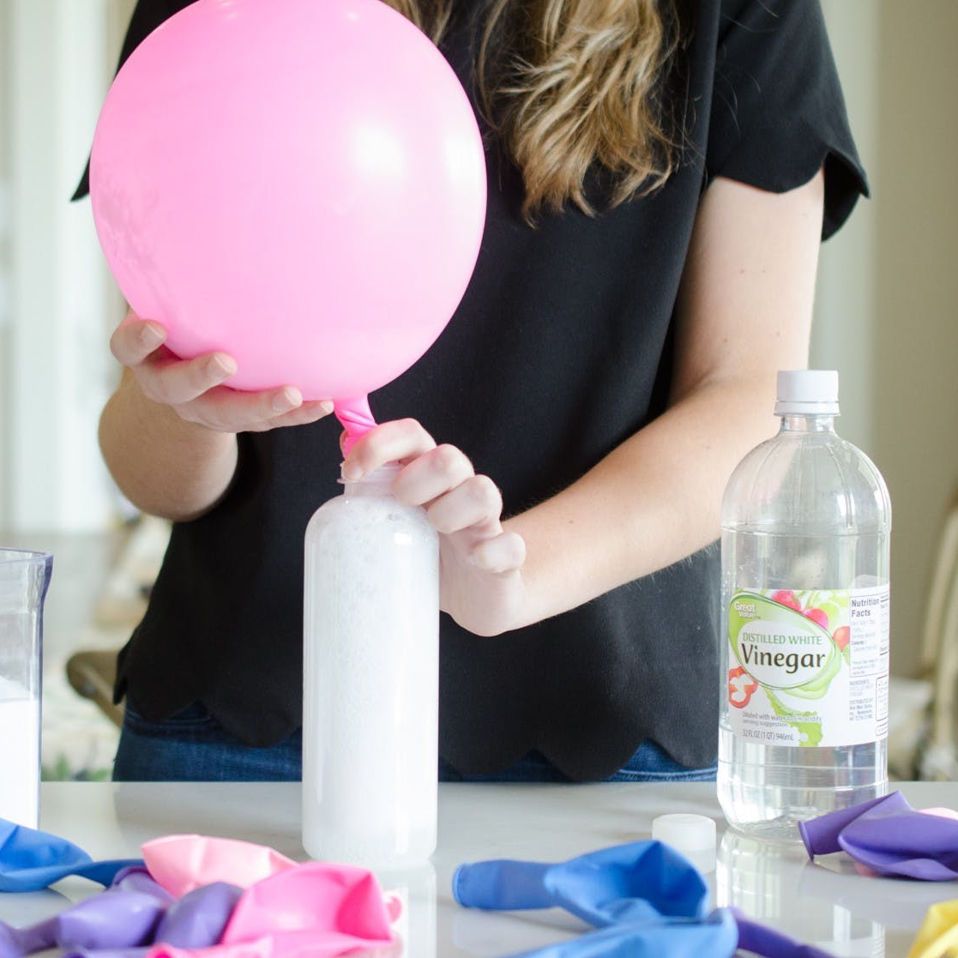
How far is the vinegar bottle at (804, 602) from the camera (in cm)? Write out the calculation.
Edge pixels: (798, 369), (792, 838)
True size ≈ 26.5 cm
Size in the image = sqrt((798 - 792)^2 + (838 - 369)^2) = 469 px
Focal length ≈ 1390 px
Distance = focal length * true size / size in the image = 1390 * 26.5 / 469 = 78.5 cm
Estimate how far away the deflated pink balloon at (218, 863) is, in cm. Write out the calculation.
Edge pixels: (150, 875), (288, 857)
True size ≈ 6.6 cm
Size in the image = sqrt((288 - 150)^2 + (875 - 857)^2) = 139 px
Distance = focal length * true size / size in the image = 1390 * 6.6 / 139 = 66.0 cm
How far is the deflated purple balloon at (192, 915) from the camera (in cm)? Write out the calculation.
Edge pixels: (153, 947), (240, 889)
True size ≈ 4.4 cm
Size in the image = sqrt((240 - 153)^2 + (947 - 889)^2) = 105 px
Distance = focal length * true size / size in the image = 1390 * 4.4 / 105 = 58.2 cm
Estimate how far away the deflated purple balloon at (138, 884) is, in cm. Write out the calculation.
Edge pixels: (114, 881), (175, 900)
True size ≈ 3.0 cm
Size in the image = sqrt((175 - 114)^2 + (900 - 881)^2) = 64 px
Distance = focal length * true size / size in the image = 1390 * 3.0 / 64 = 65.2 cm
